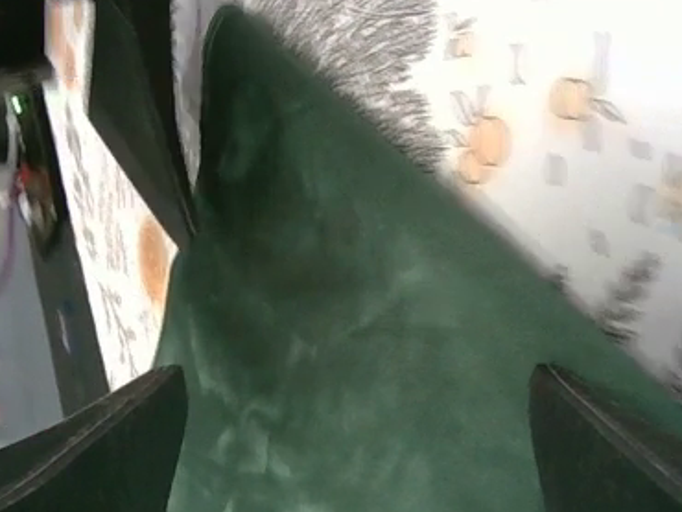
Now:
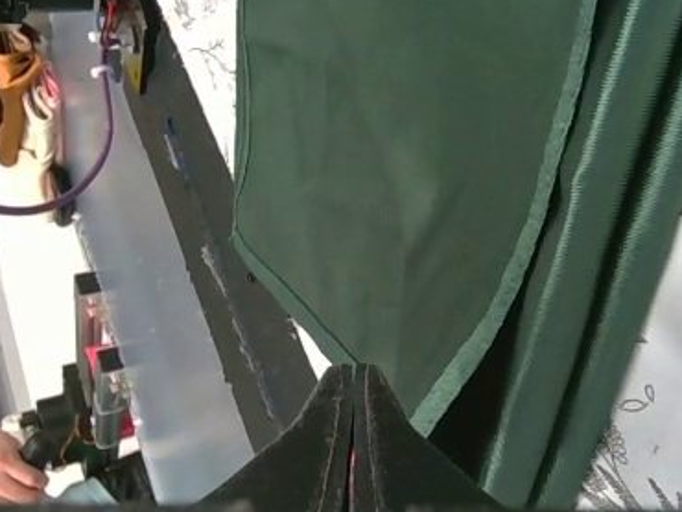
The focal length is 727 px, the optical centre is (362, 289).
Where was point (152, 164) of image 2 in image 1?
[47, 327]
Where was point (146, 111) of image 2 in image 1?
[47, 275]
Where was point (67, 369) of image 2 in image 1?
out of view
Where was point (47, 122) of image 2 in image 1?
out of view
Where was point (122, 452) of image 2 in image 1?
out of view
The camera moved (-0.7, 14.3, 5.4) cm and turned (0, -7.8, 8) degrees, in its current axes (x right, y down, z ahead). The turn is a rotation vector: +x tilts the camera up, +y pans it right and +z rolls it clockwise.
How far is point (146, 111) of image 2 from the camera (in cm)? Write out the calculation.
Match in image 1: (47, 275)
Lens distortion: small
Corrected for the turn = (47, 275) rotated by (0, 7.8, -8) degrees = (159, 311)
Shift in y = 311 - 111 = 200 px
Pixels from centre = 311 - 289 = 22 px
Depth = (focal length * move down - pixels from centre * move ahead) / shift = (727 * 14.3 - 22 * 5.4) / 200 = (10396.1 - 118.8) / 200 = 10277.3 / 200 = 51.4 cm
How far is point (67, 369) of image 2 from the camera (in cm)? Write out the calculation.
Match in image 1: out of view, so can't triangulate
Estimated depth ≈ 107.8 cm
